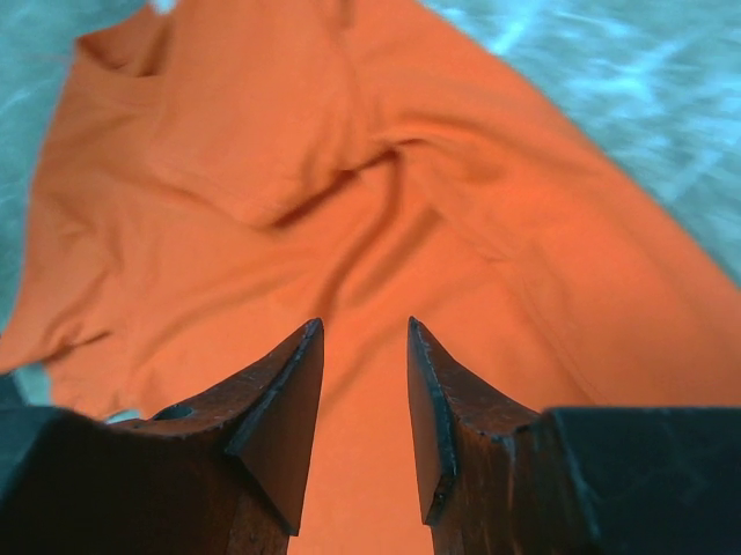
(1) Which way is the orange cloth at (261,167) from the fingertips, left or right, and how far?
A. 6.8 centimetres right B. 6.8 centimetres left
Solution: B
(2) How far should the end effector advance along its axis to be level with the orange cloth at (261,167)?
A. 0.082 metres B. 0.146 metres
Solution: B
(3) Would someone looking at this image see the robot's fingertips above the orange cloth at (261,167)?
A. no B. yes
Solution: A
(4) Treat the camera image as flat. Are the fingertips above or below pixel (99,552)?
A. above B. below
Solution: A
